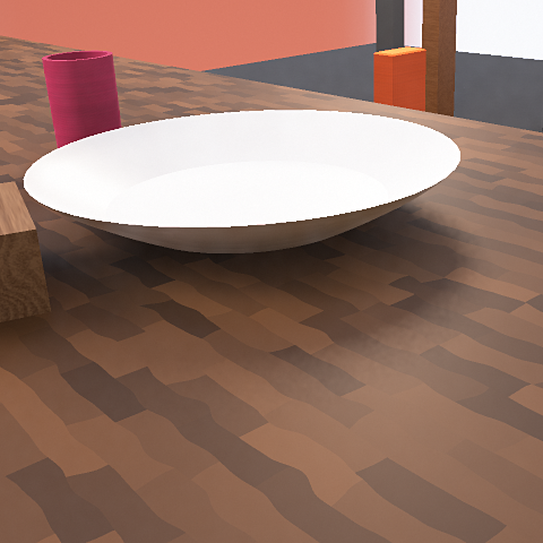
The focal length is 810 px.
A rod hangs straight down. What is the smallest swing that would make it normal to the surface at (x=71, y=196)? 32°
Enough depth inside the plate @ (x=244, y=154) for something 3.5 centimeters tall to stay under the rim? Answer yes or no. no
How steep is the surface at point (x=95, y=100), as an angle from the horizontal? 90°
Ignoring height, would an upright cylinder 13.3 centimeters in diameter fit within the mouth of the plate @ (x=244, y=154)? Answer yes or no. yes
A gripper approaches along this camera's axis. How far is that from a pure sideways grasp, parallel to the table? 23°
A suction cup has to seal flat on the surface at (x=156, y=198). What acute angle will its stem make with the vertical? 0°
